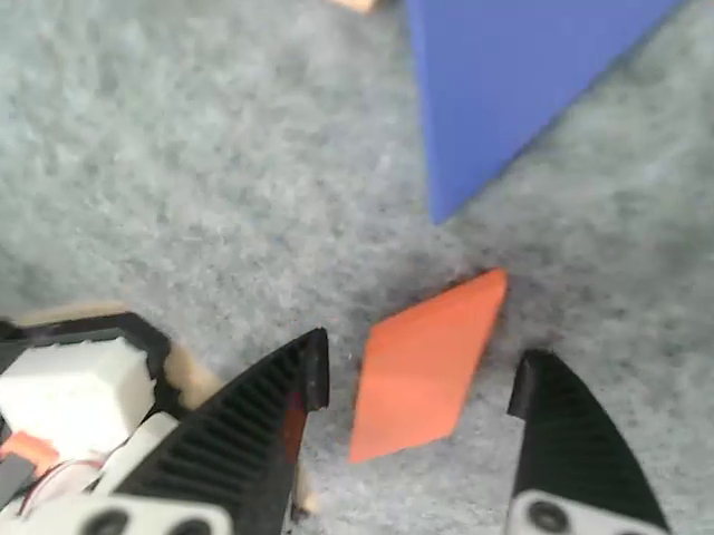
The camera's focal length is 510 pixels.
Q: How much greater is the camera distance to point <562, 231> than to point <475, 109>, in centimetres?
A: 2.1 cm
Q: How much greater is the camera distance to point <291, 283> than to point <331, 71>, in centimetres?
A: 3.5 cm
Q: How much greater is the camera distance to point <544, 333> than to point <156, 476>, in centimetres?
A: 3.2 cm
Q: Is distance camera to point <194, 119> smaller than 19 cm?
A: Yes
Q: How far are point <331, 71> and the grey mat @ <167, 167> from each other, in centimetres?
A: 4.5 cm
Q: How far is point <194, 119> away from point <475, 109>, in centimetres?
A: 5.6 cm
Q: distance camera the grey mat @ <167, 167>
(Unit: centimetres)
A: 11.0 cm
